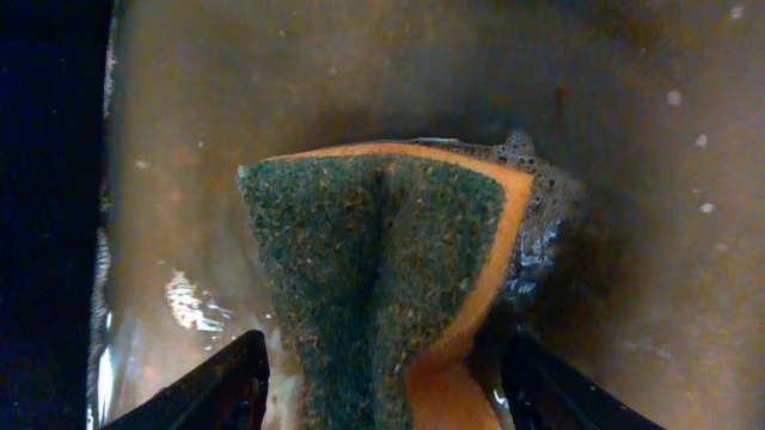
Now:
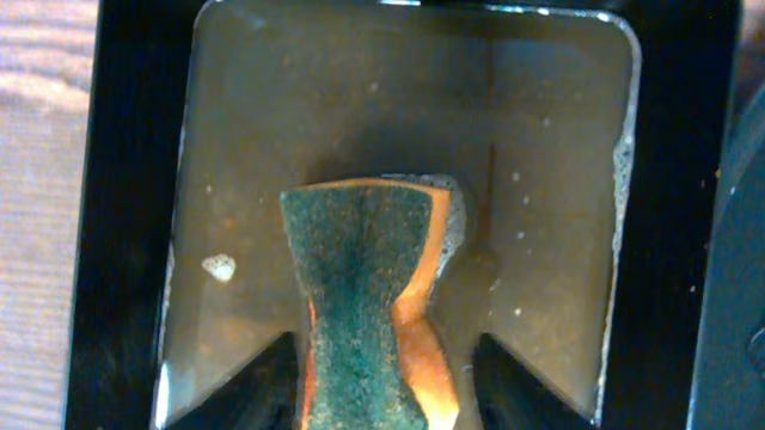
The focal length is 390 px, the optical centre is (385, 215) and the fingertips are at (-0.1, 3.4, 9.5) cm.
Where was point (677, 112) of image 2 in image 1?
out of view
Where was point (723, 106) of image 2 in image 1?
out of view
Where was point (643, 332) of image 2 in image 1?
out of view
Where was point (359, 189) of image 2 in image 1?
[376, 162]
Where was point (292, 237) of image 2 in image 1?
[259, 242]
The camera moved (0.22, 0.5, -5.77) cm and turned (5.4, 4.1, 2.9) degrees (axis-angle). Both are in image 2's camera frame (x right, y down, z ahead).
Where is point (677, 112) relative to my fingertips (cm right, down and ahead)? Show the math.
In image 1: out of view, so can't triangulate
Depth ≈ 12.2 cm
Right of the camera ≈ 9.3 cm
Down from the camera ≈ -3.3 cm
From the fingertips = (right, down, depth) - fingertips = (9.3, -3.3, 12.2) - (-0.1, 3.4, 9.5) = (9.4, -6.7, 2.7) cm
If I closed now, would that point be between the fingertips? no
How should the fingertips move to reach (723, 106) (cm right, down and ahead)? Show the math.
In image 1: out of view, so can't triangulate
Depth ≈ 10.5 cm
Right of the camera = (x - centre x) · depth / focal length = (723 - 385) · 10.5 / 390 = 9.1 cm
Down from the camera = (y - centre y) · depth / focal length = (106 - 215) · 10.5 / 390 = -2.9 cm
From the fingertips = (right, down, depth) - fingertips = (9.1, -2.9, 10.5) - (-0.1, 3.4, 9.5) = (9.2, -6.3, 1.0) cm
If I closed now, would that point be between the fingertips? no
